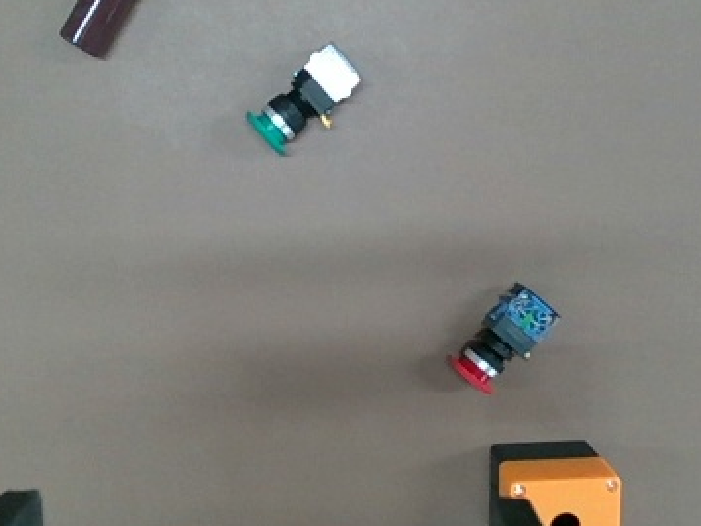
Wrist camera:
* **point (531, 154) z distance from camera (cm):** 55
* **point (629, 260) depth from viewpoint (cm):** 57
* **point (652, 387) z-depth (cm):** 59
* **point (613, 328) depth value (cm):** 58
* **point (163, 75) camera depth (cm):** 53
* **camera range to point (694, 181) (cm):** 56
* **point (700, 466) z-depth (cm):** 60
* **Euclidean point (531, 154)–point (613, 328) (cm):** 15
